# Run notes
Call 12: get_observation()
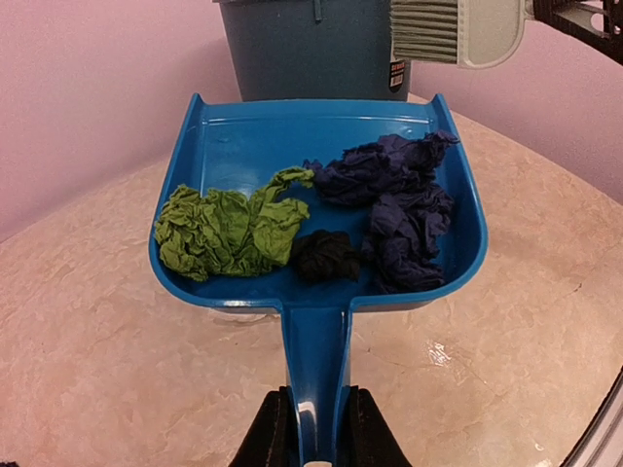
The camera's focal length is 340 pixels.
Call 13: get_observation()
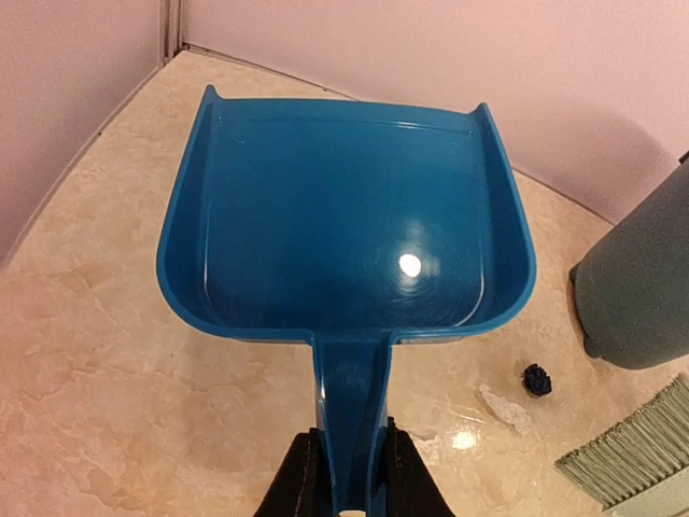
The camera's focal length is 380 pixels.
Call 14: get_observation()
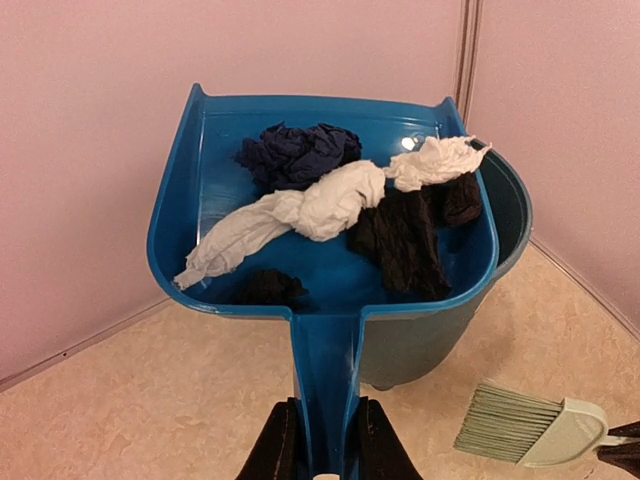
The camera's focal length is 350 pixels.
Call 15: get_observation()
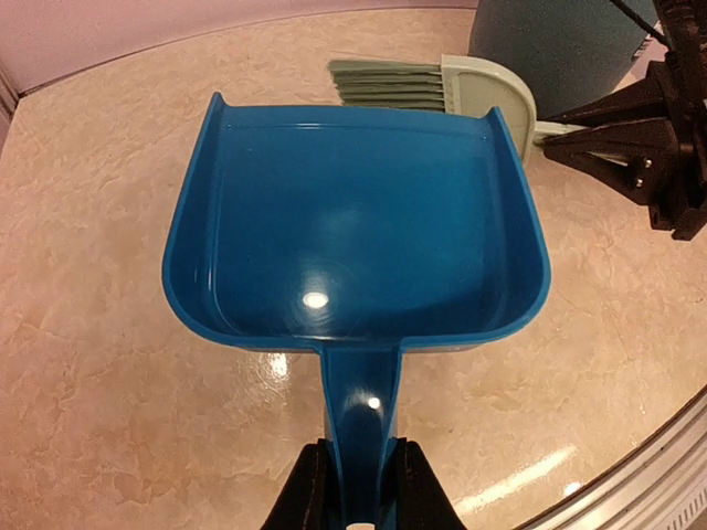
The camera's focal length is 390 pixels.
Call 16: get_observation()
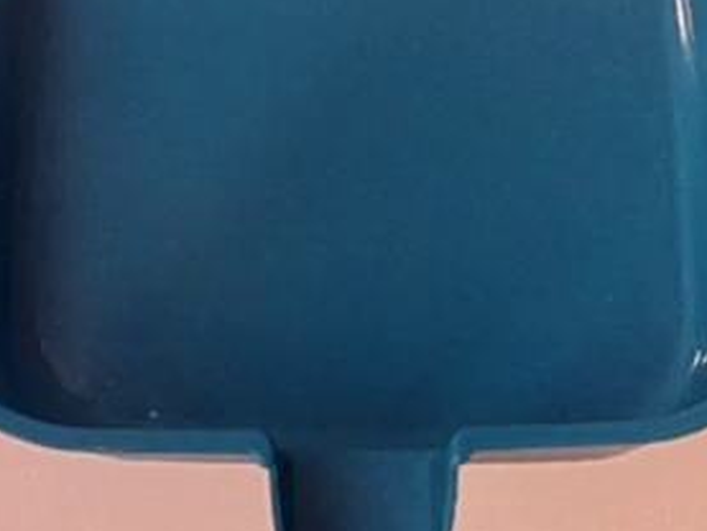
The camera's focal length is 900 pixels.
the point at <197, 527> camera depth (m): 0.455
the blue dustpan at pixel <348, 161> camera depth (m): 0.135
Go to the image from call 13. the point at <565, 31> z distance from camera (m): 0.407
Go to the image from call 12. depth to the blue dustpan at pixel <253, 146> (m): 0.152
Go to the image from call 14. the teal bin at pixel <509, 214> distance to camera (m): 0.312
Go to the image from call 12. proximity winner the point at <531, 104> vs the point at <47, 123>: point at <47, 123>
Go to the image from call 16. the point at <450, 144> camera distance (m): 0.137
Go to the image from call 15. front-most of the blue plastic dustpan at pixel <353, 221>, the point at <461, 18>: blue plastic dustpan at pixel <353, 221>
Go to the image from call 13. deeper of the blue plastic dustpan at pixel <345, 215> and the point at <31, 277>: point at <31, 277>
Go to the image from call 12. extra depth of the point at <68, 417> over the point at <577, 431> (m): 0.045
